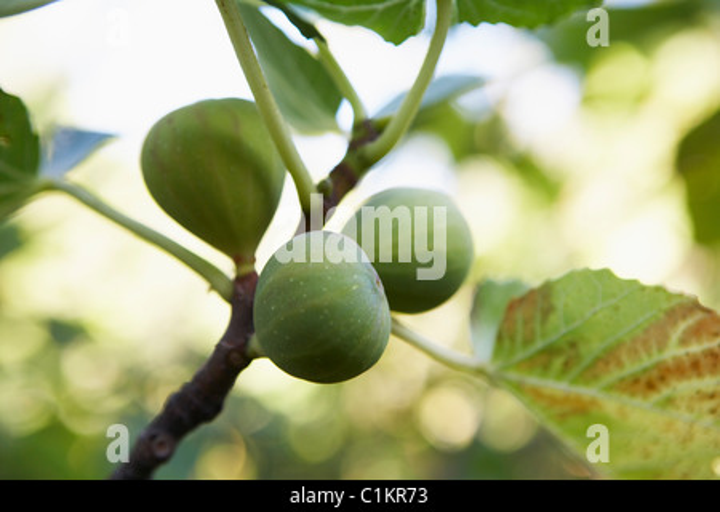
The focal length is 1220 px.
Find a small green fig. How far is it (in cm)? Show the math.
Pixel: (215, 173)
Edge pixels: (181, 108), (253, 260)
Span in pixels = sqrt((253 - 181)**2 + (260 - 108)**2) = 168 px
Actual span ~ 4.7 cm
Depth = focal length * actual span / span in pixels = 1220 * 4.7 / 168 = 34.1 cm
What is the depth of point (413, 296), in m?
0.349
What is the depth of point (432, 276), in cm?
34.9
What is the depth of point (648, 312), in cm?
35.9
